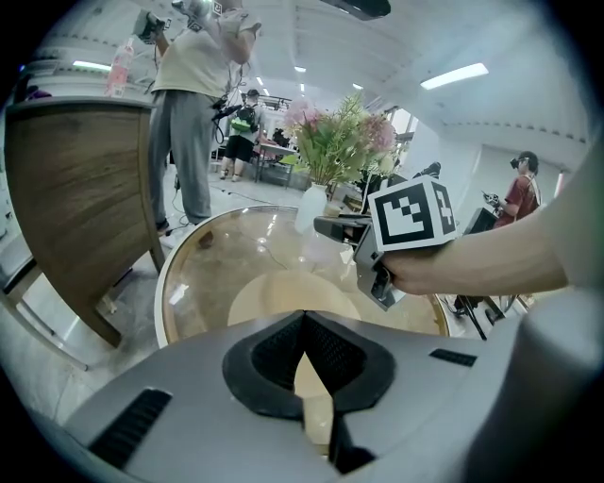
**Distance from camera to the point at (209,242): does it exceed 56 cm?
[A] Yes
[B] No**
B

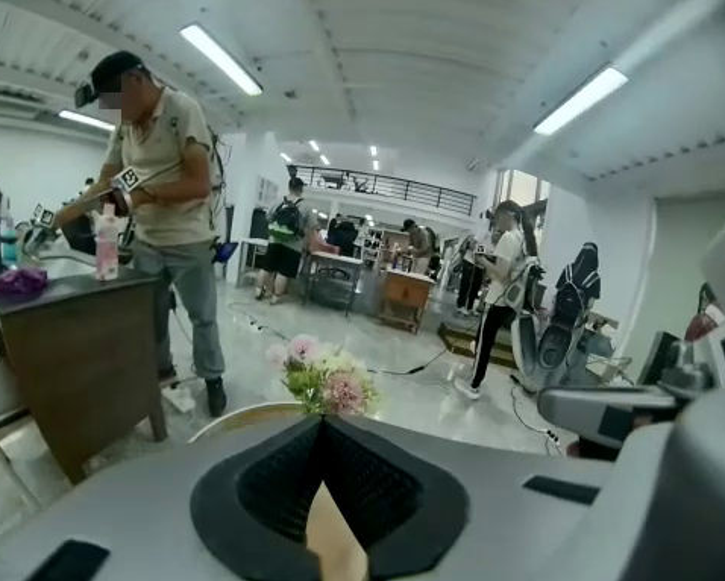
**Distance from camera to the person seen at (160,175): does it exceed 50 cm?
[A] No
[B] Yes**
B

